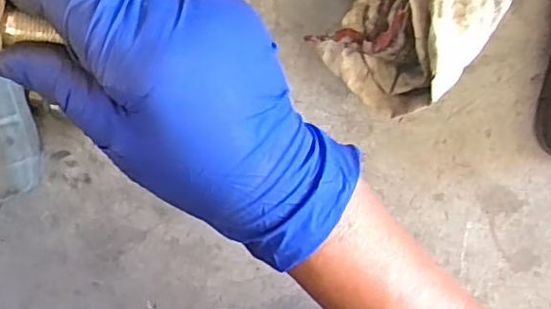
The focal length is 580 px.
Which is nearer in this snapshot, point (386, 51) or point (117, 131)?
point (117, 131)

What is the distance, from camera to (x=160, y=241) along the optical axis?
51.8 centimetres

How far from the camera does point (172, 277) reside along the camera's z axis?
1.715 feet

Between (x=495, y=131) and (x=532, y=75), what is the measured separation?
6.0 cm

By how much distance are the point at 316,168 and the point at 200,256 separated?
31.5cm

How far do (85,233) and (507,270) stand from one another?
1.282 feet

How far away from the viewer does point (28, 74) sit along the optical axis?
0.213 meters

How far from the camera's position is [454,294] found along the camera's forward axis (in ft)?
0.933

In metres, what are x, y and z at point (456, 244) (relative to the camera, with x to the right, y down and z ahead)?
(0.168, 0.083, 0.543)

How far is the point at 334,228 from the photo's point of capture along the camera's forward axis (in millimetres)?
238

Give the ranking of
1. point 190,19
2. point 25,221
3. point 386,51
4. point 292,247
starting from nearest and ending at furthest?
point 190,19
point 292,247
point 386,51
point 25,221

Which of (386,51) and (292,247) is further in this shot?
(386,51)

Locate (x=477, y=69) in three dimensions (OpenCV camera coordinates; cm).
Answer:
(18.3, -7.7, 52.5)

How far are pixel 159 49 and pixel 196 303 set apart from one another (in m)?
0.373

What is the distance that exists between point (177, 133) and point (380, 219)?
10.5cm

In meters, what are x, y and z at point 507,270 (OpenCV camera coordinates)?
(0.218, 0.110, 0.551)

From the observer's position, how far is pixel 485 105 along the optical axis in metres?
0.526

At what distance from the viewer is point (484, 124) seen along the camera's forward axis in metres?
0.530

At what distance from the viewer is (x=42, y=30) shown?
0.713 feet

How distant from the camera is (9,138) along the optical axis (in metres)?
0.425

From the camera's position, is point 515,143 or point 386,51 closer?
point 386,51

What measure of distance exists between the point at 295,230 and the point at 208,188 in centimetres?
4.0

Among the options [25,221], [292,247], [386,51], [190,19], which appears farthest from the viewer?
[25,221]
